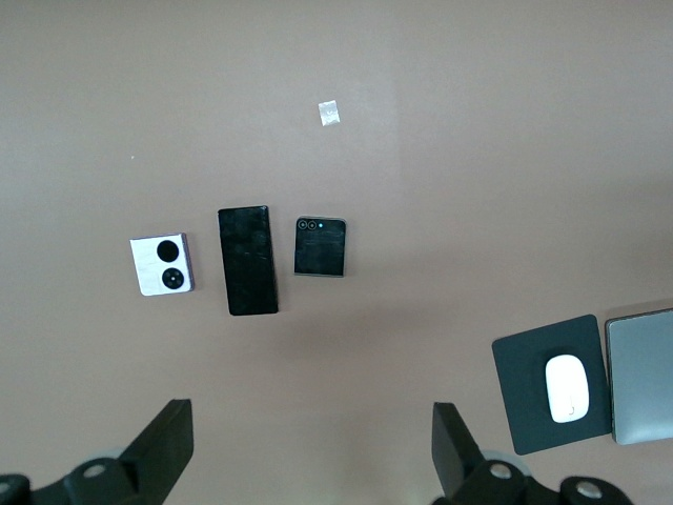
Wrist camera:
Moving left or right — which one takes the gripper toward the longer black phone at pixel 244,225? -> left
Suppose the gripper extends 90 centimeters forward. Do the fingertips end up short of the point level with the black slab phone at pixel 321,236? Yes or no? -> No
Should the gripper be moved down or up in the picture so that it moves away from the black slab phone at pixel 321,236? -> down
